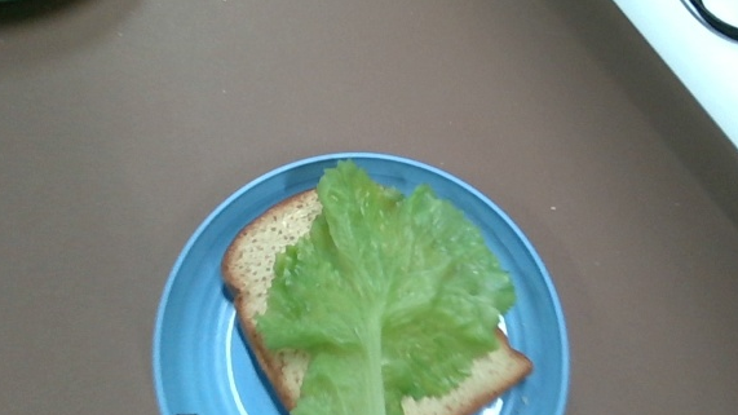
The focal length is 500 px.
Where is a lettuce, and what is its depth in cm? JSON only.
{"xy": [393, 294], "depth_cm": 22.4}
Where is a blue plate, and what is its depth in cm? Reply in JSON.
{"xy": [206, 374], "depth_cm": 23.1}
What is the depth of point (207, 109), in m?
0.302
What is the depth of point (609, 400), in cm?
27.0
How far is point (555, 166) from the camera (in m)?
0.328
